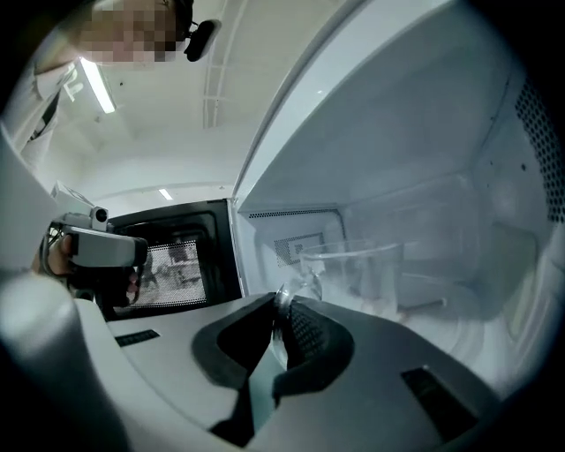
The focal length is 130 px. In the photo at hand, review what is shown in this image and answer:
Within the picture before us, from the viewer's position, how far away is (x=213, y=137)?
2.231m

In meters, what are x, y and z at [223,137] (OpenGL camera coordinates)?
(-1.189, 1.806, -2.316)

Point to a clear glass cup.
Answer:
(357, 269)

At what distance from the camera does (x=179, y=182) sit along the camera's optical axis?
79.49 inches

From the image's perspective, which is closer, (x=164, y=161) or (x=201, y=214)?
(x=201, y=214)

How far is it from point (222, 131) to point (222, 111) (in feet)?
1.319

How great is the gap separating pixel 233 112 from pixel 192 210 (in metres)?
3.010

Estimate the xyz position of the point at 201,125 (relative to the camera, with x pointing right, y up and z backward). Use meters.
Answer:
(-1.643, 2.044, -2.112)

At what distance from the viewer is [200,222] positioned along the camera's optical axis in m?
0.194

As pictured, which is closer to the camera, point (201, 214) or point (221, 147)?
point (201, 214)

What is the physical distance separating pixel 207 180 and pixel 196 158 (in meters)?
0.503

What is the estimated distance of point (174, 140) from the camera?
1.909 meters

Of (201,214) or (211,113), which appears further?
(211,113)

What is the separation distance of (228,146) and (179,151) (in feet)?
3.172

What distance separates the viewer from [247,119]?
2.354m

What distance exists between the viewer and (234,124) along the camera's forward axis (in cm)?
236.7

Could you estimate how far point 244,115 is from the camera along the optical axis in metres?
2.205

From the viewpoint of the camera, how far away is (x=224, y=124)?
228.8 centimetres
